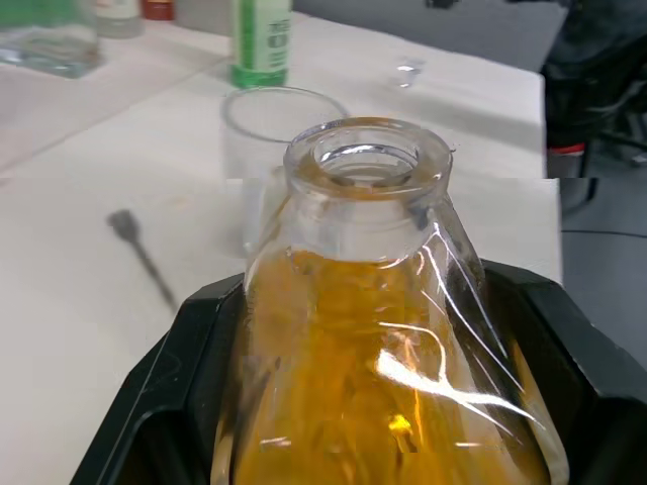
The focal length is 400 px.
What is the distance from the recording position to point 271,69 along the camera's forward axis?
42.0 centimetres

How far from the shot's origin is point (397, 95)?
0.482 meters

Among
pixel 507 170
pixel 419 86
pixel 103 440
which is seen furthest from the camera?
pixel 419 86

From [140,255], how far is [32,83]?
0.280 metres

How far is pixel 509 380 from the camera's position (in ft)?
0.225

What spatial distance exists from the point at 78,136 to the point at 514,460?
0.381m

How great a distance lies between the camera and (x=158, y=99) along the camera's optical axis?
398mm

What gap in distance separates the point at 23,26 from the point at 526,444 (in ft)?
1.649

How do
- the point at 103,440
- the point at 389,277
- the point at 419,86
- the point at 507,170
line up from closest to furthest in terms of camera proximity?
the point at 103,440
the point at 389,277
the point at 507,170
the point at 419,86

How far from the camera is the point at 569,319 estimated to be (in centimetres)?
6.7

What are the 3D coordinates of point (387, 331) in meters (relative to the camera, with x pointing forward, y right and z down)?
(0.075, 0.012, 0.017)

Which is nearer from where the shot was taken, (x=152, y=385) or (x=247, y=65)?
(x=152, y=385)

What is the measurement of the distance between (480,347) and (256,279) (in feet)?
0.156

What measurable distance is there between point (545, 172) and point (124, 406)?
42.9cm

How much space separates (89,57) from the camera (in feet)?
1.338

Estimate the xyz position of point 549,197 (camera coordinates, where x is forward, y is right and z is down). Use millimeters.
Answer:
(359, 206, -42)

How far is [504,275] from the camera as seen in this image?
0.259 feet

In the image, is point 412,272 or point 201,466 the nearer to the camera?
point 201,466

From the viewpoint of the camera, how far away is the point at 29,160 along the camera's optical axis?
0.304m

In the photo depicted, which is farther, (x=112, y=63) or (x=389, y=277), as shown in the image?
(x=112, y=63)

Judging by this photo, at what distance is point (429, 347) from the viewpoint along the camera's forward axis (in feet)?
0.238

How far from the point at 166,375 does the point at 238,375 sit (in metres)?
0.014

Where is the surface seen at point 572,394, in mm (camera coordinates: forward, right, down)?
(60, 38, 23)
